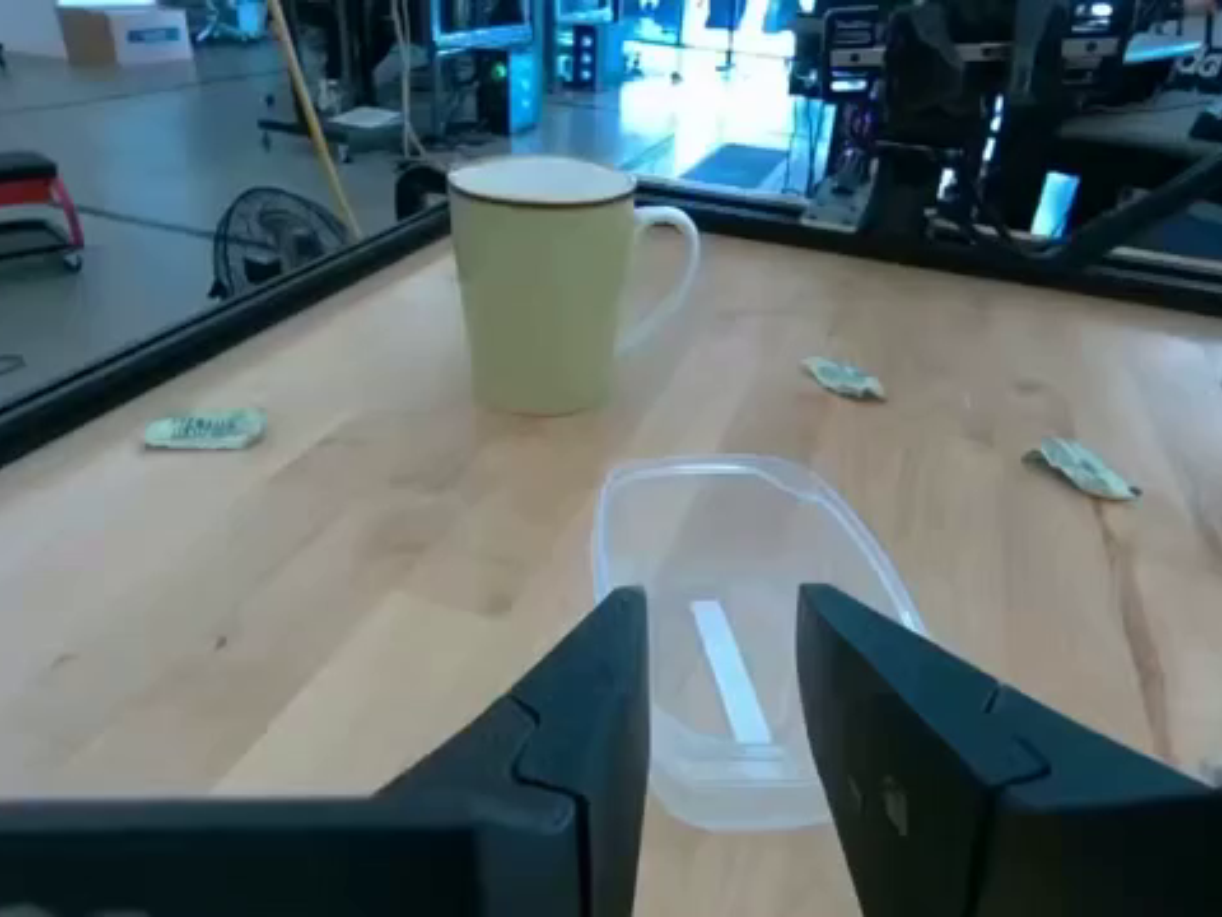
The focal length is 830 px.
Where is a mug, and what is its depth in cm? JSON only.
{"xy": [551, 220], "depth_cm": 38.4}
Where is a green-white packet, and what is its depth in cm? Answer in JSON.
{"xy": [1067, 457], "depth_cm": 44.4}
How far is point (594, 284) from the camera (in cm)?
41.6
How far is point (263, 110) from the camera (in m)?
4.88
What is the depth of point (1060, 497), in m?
0.41
